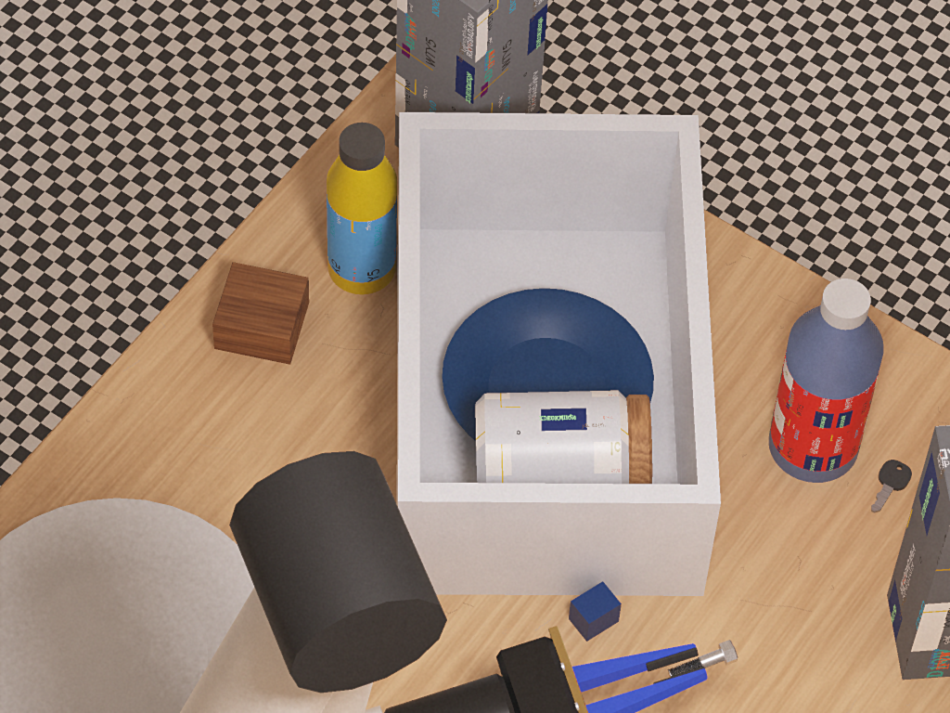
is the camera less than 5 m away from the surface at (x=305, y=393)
yes
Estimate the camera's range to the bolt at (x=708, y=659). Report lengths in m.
approximately 1.94 m
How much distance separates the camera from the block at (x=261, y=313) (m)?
approximately 2.18 m
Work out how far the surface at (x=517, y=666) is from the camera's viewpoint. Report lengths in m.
approximately 1.95 m
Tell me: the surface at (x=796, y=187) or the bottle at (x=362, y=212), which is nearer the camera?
the bottle at (x=362, y=212)
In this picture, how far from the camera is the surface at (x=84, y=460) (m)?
approximately 2.15 m
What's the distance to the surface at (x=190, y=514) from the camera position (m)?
approximately 2.10 m
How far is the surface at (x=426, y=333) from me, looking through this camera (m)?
approximately 2.21 m
